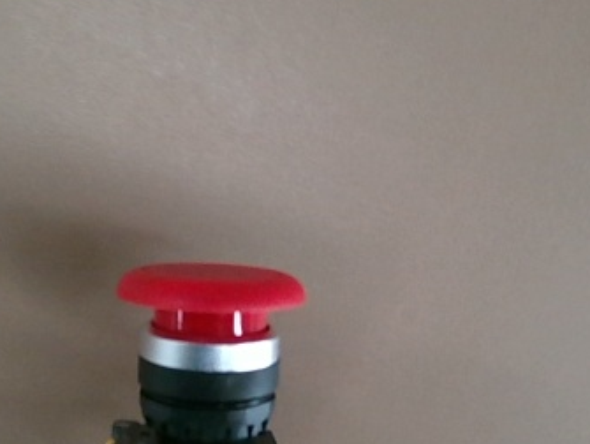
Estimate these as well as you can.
In camera coordinates, the button at (210, 360) has a depth of 0.13 m.
A straight line from the button at (210, 360) to the spot at (508, 325) would be 0.21 m long.
The camera sees the spot at (379, 254) at a depth of 0.29 m.
From the lens, the spot at (20, 6) is about 0.25 m away.
Relative to the camera, the spot at (374, 27) sits at a depth of 0.28 m.
In the real scene, the spot at (374, 27) and the spot at (564, 182) are separated by 0.11 m, point to point.
